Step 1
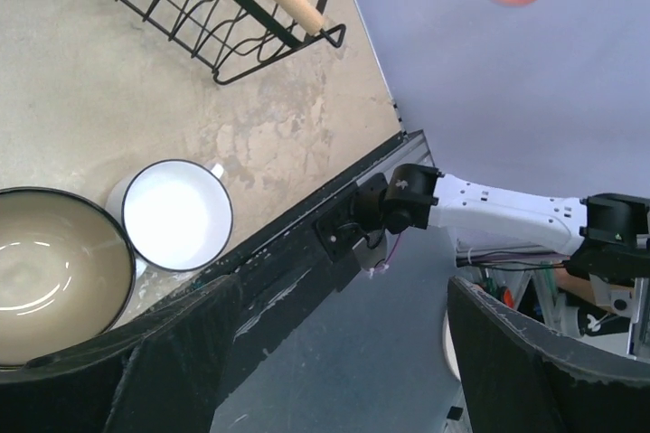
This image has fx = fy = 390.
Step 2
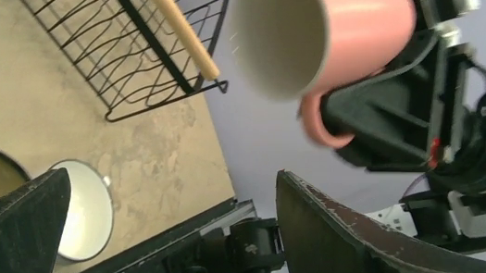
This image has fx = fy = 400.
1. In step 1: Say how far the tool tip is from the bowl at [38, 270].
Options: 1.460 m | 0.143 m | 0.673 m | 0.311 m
0.311 m
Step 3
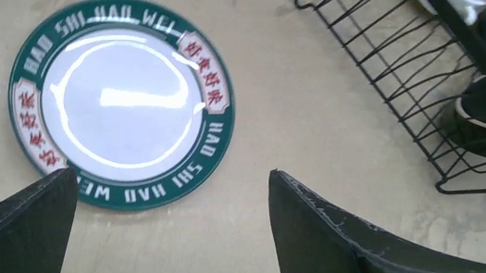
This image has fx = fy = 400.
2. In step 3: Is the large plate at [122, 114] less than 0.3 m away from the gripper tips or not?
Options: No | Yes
Yes
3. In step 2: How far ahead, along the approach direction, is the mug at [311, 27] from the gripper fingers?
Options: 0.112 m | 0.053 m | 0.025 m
0.112 m
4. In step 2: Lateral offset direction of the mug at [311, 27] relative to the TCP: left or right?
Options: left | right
right
